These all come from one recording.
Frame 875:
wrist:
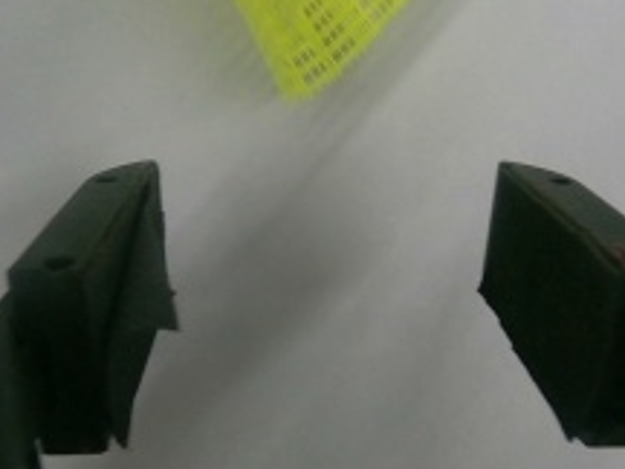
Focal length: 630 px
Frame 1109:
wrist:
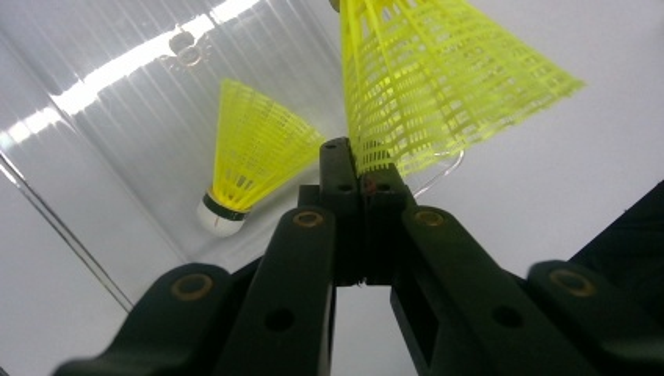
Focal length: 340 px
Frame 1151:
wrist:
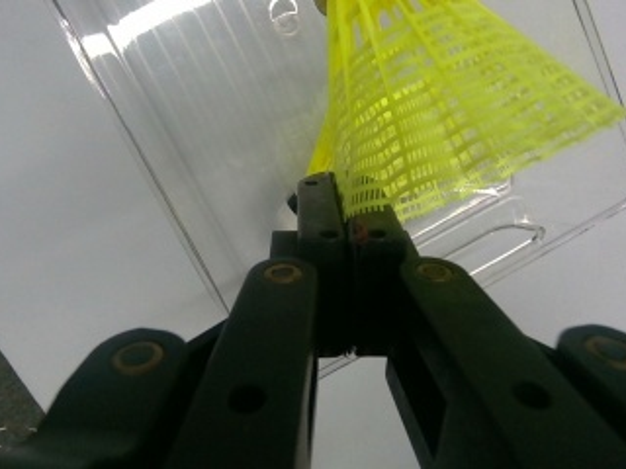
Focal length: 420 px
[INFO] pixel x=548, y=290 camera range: 9.4 inches
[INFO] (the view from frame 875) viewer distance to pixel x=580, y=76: 5.3 inches
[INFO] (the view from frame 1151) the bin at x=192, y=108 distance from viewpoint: 7.8 inches
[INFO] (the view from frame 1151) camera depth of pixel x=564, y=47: 8.7 inches
